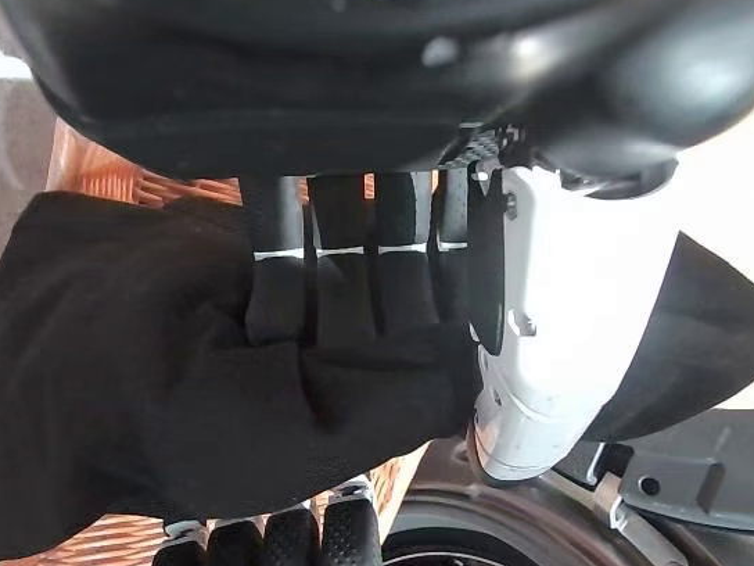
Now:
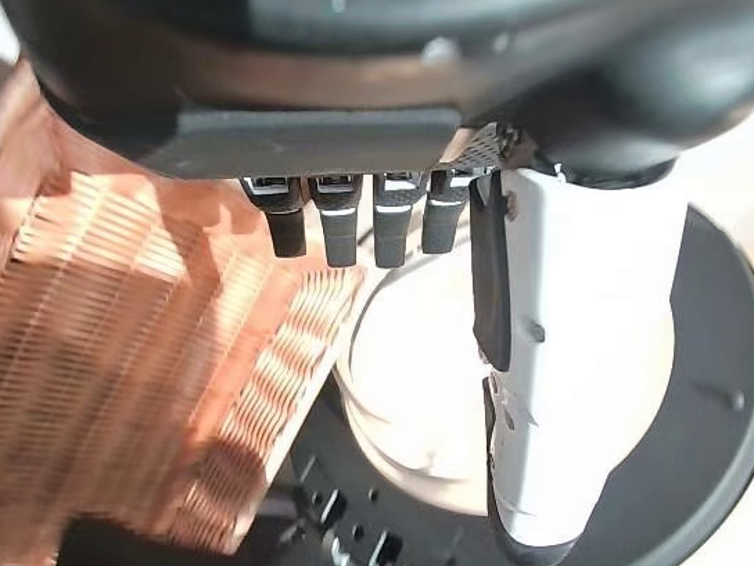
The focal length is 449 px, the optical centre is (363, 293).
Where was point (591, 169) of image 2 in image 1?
on the gripper
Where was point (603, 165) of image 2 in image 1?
on the gripper
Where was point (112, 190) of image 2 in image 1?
hidden
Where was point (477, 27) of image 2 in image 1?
on the gripper
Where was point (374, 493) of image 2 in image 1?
hidden
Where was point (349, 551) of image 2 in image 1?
hidden
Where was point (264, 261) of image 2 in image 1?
hidden
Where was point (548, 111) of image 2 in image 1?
on the gripper
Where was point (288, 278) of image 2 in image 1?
hidden
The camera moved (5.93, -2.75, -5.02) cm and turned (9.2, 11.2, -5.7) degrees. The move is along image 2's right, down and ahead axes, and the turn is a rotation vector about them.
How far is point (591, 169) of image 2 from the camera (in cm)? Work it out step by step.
Same point in image 1: it moves with the camera, so can't triangulate
Depth by eye ~ 6.3 cm
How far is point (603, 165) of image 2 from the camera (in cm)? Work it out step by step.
Same point in image 1: it moves with the camera, so can't triangulate
Depth by eye ~ 6.2 cm
